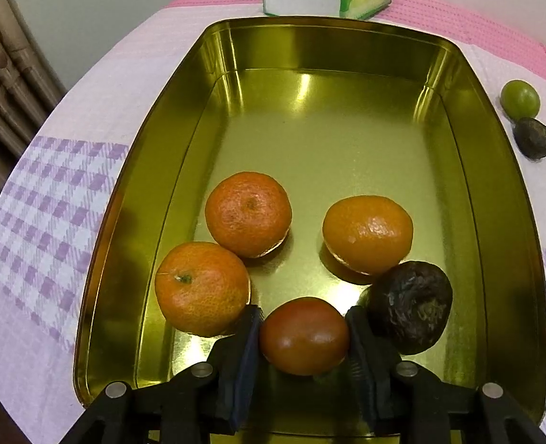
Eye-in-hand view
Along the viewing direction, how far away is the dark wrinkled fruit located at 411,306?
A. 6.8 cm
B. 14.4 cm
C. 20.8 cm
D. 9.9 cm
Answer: D.
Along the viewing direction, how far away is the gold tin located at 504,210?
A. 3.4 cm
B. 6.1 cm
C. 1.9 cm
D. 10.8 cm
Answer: D.
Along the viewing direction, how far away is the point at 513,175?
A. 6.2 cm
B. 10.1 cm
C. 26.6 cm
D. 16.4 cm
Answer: B.
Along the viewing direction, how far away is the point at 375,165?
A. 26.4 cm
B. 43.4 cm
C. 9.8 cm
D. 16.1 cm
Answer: D.
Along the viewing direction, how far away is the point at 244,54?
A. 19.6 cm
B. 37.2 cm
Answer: A.
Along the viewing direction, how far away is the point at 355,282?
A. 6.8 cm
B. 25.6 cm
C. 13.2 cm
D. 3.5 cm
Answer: C.
